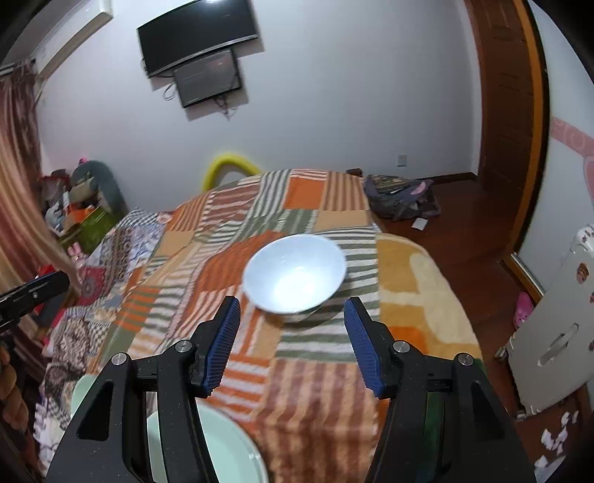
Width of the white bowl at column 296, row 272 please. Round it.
approx. 6 in

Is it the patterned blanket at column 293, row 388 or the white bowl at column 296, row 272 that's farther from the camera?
the white bowl

